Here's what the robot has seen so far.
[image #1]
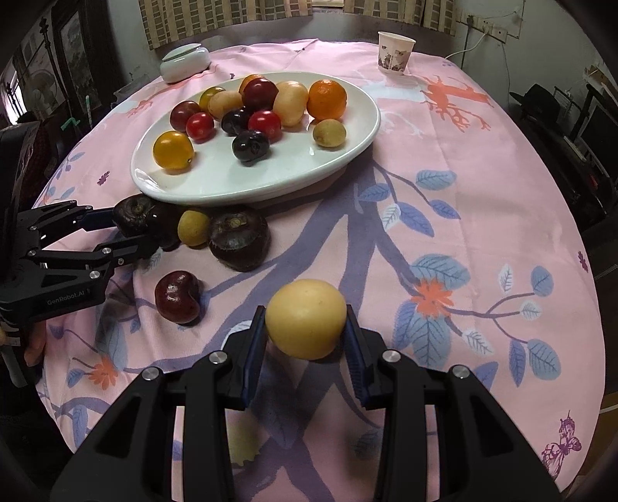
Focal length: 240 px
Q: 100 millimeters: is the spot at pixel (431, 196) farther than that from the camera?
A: yes
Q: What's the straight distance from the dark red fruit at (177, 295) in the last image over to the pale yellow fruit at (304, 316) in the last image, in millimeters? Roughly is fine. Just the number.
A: 76
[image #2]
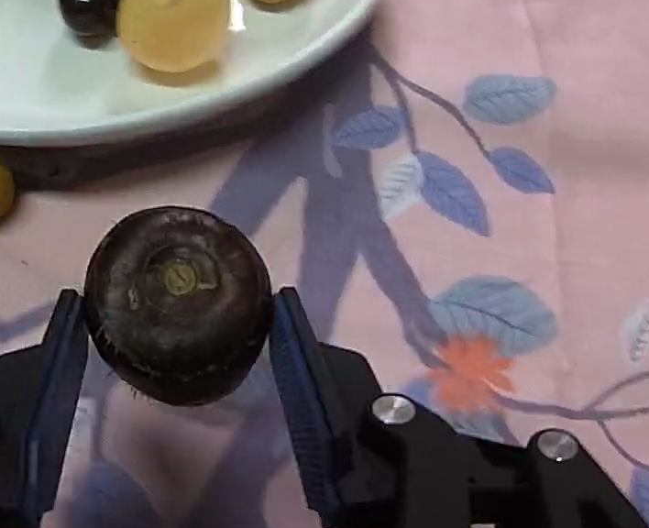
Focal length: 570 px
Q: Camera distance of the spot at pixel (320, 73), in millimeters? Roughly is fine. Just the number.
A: 203
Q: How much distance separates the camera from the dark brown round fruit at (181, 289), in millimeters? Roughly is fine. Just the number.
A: 112
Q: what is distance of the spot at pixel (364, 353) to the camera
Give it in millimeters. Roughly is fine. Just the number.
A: 162
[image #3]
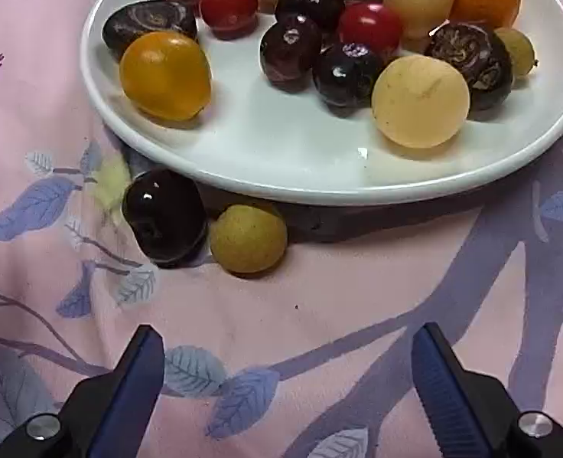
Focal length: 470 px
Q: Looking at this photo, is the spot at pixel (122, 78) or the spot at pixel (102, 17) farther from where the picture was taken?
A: spot at pixel (102, 17)
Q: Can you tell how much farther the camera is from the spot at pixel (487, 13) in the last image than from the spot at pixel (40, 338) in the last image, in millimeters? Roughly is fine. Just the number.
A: 42
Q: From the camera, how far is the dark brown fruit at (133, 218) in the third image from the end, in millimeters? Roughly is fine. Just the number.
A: 149
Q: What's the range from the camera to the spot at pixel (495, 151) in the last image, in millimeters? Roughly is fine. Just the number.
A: 173
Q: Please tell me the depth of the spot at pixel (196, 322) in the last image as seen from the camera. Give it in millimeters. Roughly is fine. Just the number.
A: 162
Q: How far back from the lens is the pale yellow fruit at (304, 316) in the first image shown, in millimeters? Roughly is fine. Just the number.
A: 96
